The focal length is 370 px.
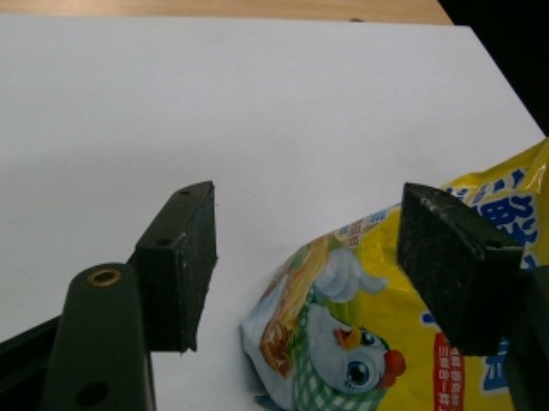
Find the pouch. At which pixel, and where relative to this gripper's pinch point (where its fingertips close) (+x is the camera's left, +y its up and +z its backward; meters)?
[407,321], offset (-0.043, -0.039, -0.034)

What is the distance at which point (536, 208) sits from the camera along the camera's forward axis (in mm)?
128

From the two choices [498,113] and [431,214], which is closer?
[431,214]

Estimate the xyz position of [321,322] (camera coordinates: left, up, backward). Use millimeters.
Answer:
(-22, -54, -171)

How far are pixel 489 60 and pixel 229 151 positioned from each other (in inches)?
19.55

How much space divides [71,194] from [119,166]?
0.033 m

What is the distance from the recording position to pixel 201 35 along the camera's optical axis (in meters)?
0.309

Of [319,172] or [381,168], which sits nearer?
[319,172]

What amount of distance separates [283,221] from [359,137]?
0.131 m

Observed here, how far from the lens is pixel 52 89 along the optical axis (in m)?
0.229

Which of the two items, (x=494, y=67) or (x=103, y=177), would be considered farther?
(x=494, y=67)

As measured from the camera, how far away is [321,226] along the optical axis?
0.284m

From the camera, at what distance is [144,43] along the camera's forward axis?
27.7 cm

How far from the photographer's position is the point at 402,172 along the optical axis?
0.357m

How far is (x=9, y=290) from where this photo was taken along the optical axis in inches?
6.98

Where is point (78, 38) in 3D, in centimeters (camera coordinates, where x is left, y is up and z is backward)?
(13.6, 11.6, -25.3)

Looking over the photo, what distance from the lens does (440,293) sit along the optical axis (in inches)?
3.22

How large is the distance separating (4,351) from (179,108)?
0.228 m
